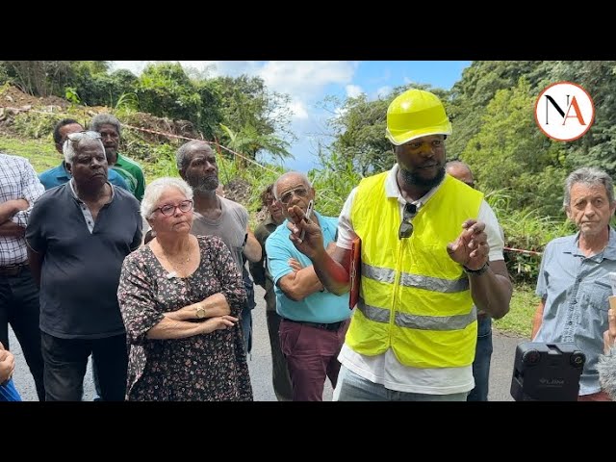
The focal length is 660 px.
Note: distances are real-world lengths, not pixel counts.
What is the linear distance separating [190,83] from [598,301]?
50.7 feet

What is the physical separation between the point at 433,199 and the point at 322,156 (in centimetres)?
859

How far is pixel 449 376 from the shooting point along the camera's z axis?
2.56 metres

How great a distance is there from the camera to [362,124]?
13.2 m

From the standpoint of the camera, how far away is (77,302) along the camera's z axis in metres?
3.58

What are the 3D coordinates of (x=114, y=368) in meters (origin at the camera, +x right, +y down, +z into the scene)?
(-1.09, 0.77, 3.73)

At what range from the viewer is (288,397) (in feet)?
13.9

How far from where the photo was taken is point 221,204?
4.14 meters

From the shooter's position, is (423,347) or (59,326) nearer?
(423,347)

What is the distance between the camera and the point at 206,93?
1689 centimetres

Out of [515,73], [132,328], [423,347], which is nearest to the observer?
[423,347]

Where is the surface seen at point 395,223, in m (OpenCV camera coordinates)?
(0.34, -0.03, 2.59)

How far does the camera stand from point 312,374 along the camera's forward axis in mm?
3639

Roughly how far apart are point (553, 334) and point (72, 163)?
271cm

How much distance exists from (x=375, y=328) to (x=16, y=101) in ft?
50.2

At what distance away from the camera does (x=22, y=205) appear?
155 inches

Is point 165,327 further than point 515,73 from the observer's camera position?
No

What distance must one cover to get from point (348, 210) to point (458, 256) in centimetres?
62

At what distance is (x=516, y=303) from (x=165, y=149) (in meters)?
8.39

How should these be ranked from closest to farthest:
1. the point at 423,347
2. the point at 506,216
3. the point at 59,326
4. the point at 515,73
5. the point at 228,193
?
the point at 423,347
the point at 59,326
the point at 506,216
the point at 228,193
the point at 515,73

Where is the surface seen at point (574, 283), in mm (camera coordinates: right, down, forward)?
(1282, 253, 3195)

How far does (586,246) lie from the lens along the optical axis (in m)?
3.26

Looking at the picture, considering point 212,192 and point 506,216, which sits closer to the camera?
point 212,192
